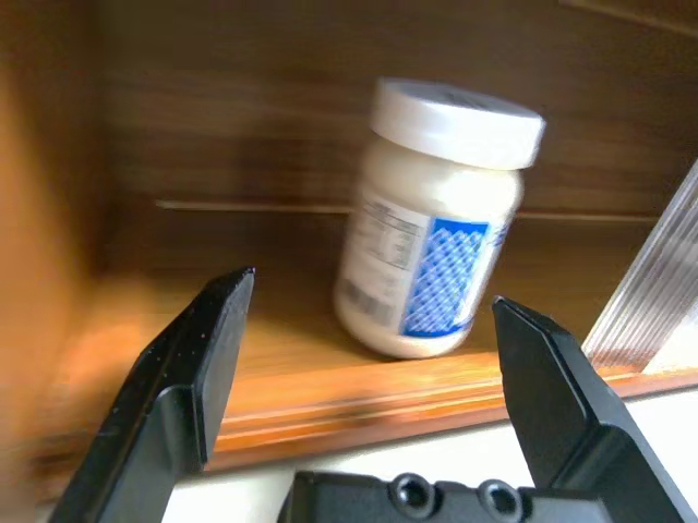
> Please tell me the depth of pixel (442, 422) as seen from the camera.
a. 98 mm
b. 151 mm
b
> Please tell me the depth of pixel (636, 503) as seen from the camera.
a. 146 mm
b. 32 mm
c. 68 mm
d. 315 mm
c
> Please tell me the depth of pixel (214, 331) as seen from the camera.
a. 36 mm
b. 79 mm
b
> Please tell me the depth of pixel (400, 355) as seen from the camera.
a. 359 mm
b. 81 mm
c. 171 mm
c
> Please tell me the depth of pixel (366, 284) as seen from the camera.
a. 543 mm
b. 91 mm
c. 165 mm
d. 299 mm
c
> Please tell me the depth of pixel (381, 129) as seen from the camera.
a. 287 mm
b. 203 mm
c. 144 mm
c
